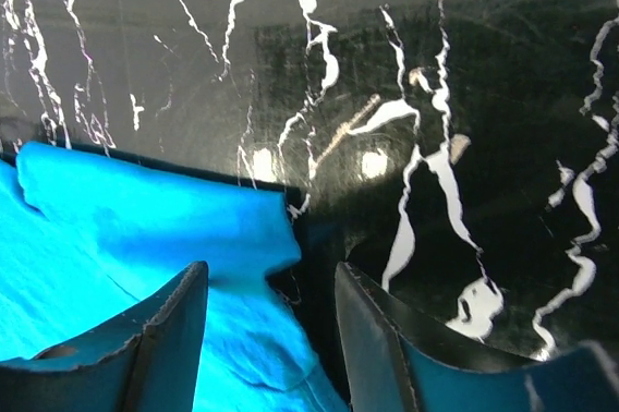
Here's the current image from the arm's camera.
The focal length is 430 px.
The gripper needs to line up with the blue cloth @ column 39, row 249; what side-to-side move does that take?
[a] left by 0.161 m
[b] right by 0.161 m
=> a
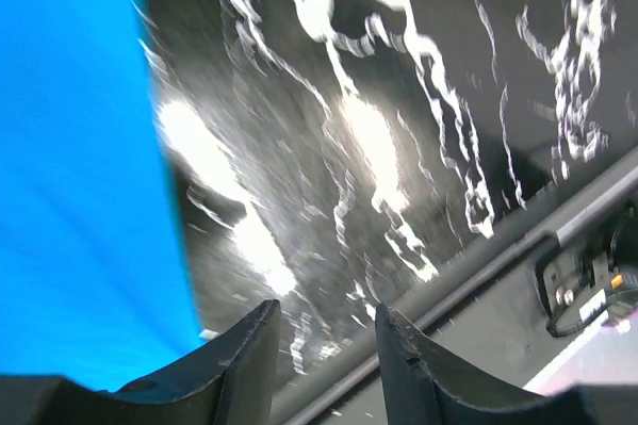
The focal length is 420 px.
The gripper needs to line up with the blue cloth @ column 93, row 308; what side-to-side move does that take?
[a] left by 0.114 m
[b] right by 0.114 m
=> a
